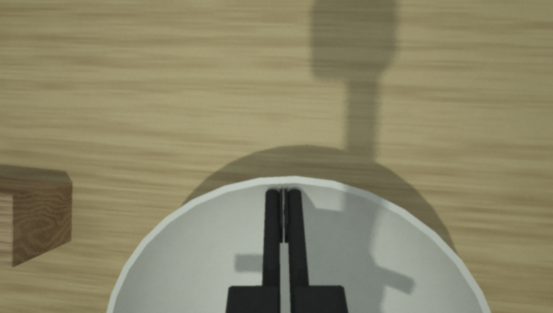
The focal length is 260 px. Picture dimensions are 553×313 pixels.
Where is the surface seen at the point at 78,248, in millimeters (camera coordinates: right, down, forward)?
(-139, 64, 186)

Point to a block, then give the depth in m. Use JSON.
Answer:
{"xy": [32, 218], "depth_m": 0.157}

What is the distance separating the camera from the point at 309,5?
160 millimetres

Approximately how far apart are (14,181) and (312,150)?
0.637ft

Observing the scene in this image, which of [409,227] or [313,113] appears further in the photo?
[313,113]

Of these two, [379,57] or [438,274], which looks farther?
[379,57]

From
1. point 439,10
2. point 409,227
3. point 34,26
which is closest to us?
point 409,227

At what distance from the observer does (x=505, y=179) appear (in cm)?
15.8

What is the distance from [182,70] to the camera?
17.0 cm

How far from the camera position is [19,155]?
185 mm

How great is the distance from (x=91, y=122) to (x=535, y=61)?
27.5cm

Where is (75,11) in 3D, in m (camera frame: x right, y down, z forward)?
(-0.131, -0.095, 0.173)

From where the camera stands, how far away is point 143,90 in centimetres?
17.3

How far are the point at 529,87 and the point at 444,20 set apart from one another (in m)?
0.062

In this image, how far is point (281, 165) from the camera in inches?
6.65

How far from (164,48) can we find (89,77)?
0.056m

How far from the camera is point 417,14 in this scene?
155 millimetres

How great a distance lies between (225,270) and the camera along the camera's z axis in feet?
0.563
